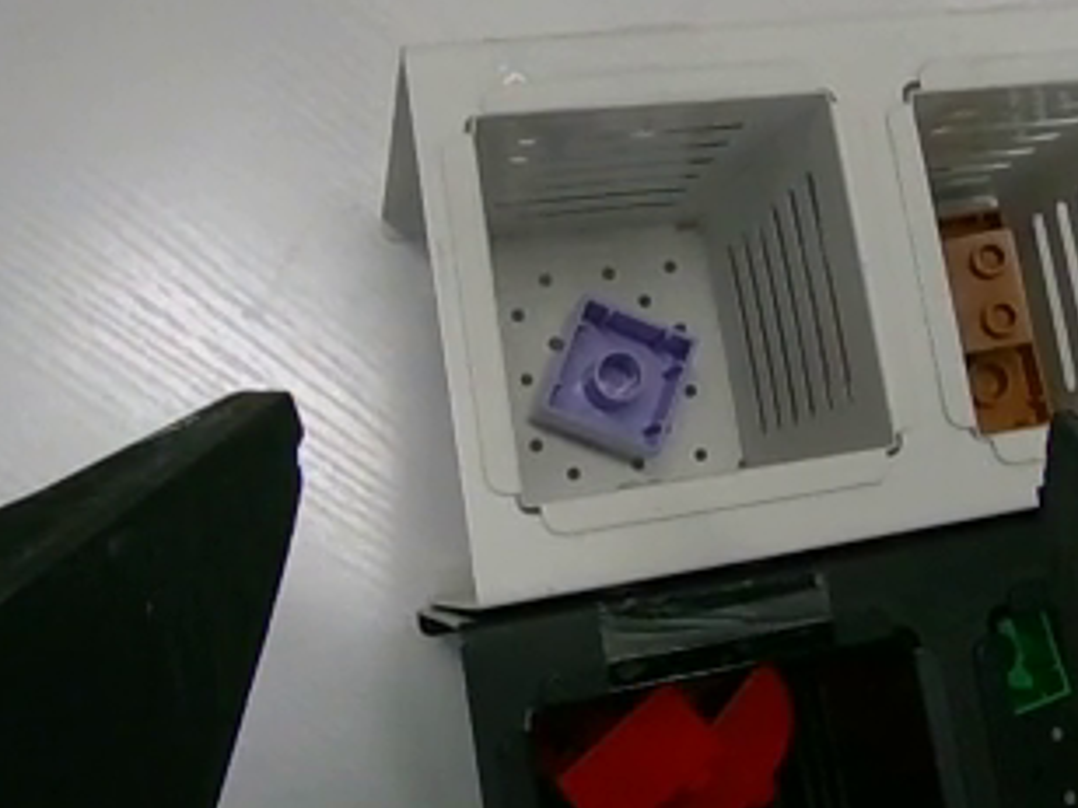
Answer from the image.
- Tearing strips off a print of this image starting at its bottom, which of the lilac brick at (614, 390) or the brown lego at (978, 243) is torn away first?
= the lilac brick
- If you walked around to the far side and faced the camera, would the brown lego at (978, 243) be on your left or right relative to the lilac brick at (614, 390)?
= left
- If the photo were rotated 90 degrees counterclockwise, would the brown lego at (978, 243) appear below or above the lilac brick at (614, 390)?
= above
